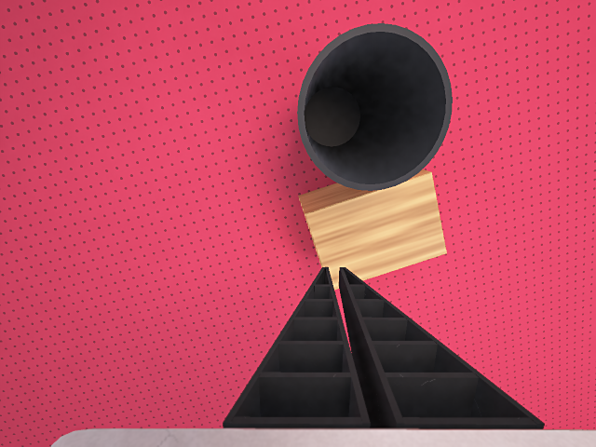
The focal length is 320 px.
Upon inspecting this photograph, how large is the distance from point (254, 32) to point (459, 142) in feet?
0.585

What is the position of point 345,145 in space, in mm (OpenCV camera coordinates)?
(35, -58, 243)

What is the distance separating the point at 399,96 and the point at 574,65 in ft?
0.589

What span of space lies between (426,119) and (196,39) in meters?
0.168

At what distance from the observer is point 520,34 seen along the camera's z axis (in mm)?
242

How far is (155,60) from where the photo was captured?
0.227 meters

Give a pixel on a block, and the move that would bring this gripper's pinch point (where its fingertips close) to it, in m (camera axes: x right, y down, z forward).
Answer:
(374, 226), offset (0.035, -0.023, 0.064)

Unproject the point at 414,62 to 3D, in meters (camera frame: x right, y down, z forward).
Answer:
(0.054, -0.074, 0.150)

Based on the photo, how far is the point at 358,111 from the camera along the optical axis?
24.4 cm

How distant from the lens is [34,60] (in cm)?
22.2

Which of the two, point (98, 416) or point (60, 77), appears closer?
point (60, 77)

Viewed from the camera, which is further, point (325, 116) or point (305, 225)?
point (305, 225)

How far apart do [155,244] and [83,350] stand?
0.408 feet

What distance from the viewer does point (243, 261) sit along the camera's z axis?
0.277 metres

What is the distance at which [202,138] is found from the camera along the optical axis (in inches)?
9.65

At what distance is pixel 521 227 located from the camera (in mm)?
289

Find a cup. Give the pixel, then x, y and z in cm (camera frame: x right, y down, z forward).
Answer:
(374, 106), at (5.1, -7.8, 21.7)

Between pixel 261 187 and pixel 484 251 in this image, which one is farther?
pixel 484 251

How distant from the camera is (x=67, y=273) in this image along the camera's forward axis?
0.268m
